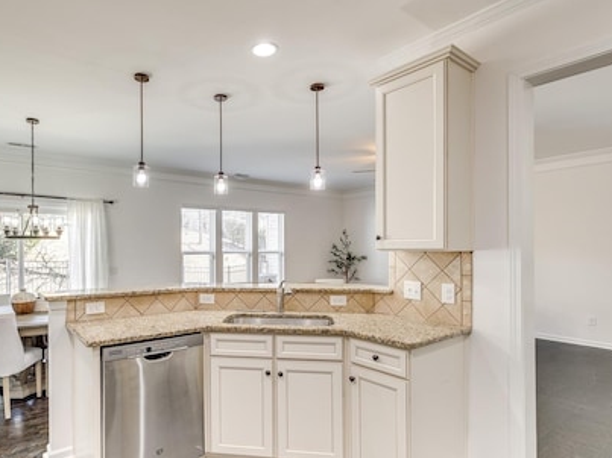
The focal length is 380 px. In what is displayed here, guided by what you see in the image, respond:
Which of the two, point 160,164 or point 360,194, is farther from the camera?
point 360,194

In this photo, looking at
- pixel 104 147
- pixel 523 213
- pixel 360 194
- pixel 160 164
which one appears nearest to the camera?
pixel 523 213

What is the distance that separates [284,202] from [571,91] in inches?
199

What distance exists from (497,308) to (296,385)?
1.23 m

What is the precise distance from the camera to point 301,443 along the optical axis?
7.63ft

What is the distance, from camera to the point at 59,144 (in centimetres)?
437

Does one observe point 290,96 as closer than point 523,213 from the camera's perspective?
No

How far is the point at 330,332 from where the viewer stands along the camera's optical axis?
2341 mm

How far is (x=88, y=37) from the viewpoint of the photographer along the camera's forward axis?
7.29ft

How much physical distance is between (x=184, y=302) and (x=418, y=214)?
1.80 m

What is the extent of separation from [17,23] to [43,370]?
3006mm

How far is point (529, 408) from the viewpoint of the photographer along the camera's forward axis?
89.1 inches

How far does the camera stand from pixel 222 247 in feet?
22.6

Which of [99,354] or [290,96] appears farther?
[290,96]

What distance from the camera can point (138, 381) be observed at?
2.03 m

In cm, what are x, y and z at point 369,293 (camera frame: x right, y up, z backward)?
(44, -48, -291)

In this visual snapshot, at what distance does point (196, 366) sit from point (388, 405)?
114 cm

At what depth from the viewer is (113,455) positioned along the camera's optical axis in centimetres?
193

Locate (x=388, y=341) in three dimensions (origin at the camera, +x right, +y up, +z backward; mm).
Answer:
(417, -609, -2113)

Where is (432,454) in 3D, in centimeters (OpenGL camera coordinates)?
(67, -124, -217)

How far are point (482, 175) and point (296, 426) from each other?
1861 millimetres

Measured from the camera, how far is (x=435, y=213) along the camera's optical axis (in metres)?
2.29

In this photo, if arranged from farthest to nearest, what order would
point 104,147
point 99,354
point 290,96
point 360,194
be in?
point 360,194 > point 104,147 > point 290,96 > point 99,354
